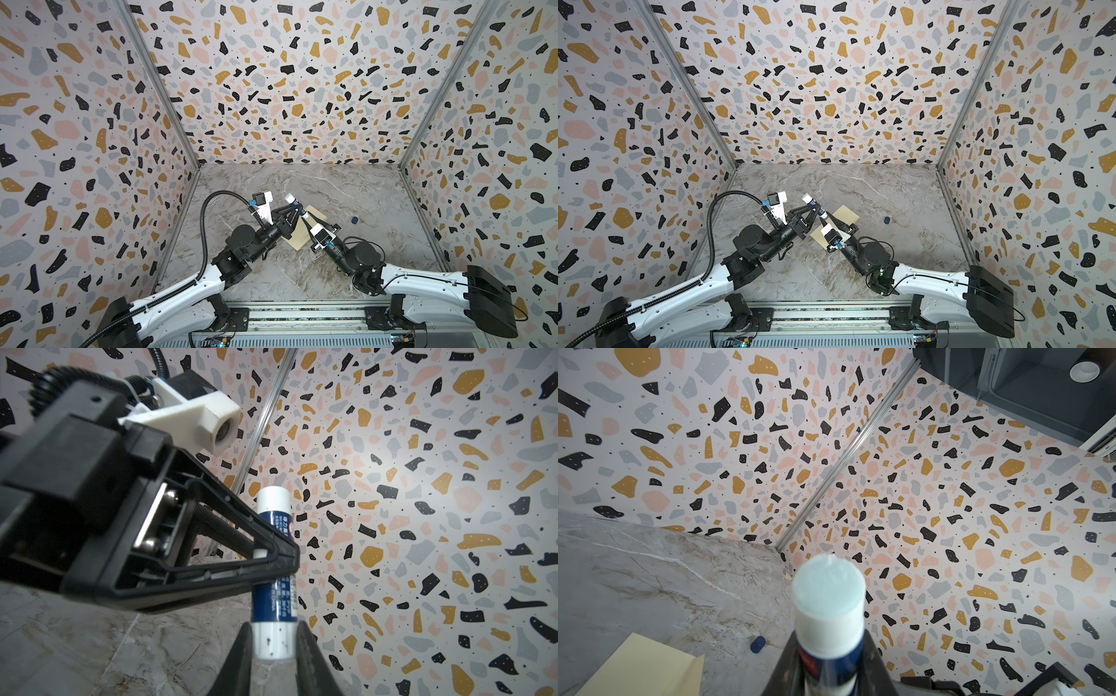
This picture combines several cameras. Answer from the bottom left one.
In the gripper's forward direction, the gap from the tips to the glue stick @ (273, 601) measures 8 mm.
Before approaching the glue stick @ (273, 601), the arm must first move 1 mm right and 11 mm up.
